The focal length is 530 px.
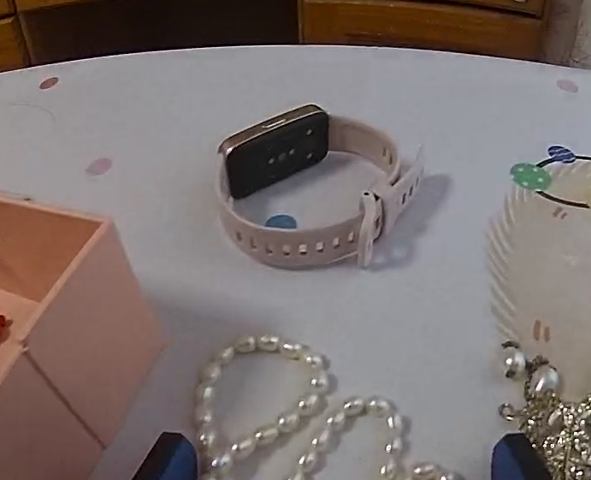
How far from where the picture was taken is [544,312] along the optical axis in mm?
149

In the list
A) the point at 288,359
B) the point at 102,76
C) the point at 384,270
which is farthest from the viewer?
the point at 102,76

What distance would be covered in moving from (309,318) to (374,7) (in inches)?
24.96

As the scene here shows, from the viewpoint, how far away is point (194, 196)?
0.646 feet

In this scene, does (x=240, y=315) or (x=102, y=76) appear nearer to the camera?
(x=240, y=315)

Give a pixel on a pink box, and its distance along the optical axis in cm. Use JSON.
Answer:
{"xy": [86, 306], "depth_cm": 11.2}

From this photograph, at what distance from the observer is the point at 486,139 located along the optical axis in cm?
21.4

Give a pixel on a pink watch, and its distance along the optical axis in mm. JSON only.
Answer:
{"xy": [317, 195], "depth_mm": 192}

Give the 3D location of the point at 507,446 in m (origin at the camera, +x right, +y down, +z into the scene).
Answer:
(0.045, 0.043, 0.100)

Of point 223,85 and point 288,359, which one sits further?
point 223,85

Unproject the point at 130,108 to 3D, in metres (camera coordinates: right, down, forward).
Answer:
(-0.083, -0.067, 0.251)

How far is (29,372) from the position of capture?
9.6 centimetres

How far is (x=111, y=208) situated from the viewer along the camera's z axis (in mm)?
196

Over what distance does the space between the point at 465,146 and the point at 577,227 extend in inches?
2.33

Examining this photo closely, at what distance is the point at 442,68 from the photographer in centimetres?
26.2

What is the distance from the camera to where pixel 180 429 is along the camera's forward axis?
131 mm

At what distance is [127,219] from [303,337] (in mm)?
85

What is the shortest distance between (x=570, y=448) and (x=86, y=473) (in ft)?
0.409

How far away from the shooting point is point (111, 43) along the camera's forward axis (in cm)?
80.2
